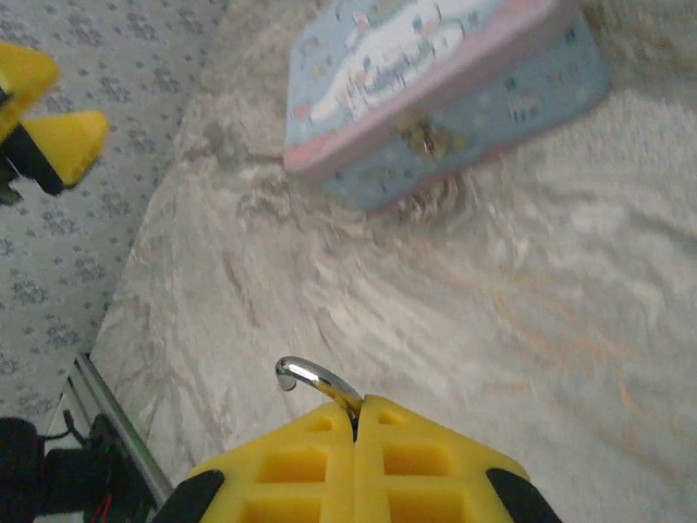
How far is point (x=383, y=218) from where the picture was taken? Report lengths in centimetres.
30.1 cm

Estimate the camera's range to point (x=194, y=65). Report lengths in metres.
0.762 m

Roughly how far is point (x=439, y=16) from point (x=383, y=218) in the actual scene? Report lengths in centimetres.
13.1 cm

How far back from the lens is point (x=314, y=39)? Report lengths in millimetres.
292 mm

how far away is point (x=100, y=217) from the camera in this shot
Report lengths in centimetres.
69.9 cm

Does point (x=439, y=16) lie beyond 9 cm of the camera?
Yes

